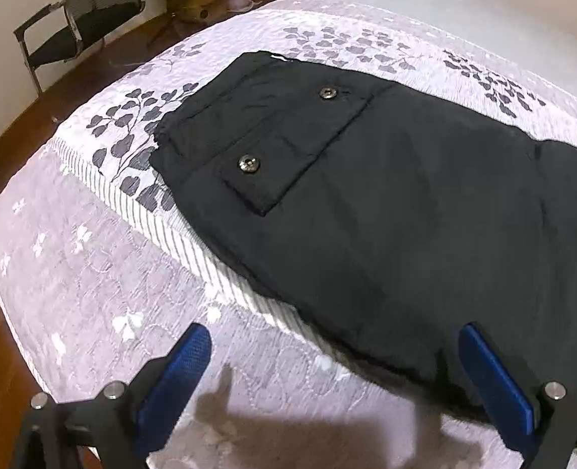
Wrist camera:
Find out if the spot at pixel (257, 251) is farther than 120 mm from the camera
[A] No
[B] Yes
B
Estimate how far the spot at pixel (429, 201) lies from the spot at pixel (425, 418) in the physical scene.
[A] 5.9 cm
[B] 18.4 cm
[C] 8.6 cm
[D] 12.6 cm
D
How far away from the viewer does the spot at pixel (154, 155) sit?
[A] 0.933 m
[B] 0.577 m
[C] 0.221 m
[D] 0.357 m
C
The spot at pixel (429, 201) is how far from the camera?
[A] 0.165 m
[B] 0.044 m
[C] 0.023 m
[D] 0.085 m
A
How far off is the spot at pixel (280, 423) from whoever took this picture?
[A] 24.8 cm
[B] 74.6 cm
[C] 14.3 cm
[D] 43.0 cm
C
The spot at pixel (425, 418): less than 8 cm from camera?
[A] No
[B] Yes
A
